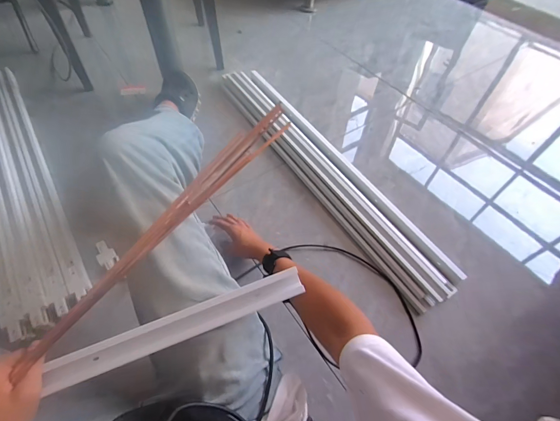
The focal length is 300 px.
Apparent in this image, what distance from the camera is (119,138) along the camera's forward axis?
39.8 centimetres

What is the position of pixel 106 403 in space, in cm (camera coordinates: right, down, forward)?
(-23.5, 26.0, 40.6)

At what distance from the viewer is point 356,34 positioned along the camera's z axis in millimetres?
1348

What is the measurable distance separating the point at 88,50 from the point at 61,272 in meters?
0.980

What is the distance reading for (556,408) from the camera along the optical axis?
0.523m

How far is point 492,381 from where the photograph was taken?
1.828ft

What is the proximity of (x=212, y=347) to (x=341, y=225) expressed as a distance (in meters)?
0.445

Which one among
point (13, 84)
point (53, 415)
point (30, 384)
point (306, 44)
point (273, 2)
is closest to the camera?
point (30, 384)

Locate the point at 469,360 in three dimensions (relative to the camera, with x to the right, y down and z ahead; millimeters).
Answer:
(367, 290, 583)

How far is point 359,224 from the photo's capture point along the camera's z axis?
0.708m

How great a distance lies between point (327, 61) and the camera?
120.4 cm

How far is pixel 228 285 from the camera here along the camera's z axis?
0.409 m

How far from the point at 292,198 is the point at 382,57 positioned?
0.935 metres

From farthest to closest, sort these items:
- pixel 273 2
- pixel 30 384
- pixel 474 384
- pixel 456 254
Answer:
pixel 273 2 → pixel 456 254 → pixel 474 384 → pixel 30 384

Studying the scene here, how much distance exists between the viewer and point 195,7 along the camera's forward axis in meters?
1.234

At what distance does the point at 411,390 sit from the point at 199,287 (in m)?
0.256

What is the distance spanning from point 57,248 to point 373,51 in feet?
4.427

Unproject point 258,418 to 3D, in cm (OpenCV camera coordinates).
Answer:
(-2.6, 24.4, 35.3)

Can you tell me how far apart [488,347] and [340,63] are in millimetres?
1062

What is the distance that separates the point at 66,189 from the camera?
2.552ft

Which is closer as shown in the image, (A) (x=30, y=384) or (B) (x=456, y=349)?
(A) (x=30, y=384)

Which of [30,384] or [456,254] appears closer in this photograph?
[30,384]

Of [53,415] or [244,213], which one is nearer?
[53,415]
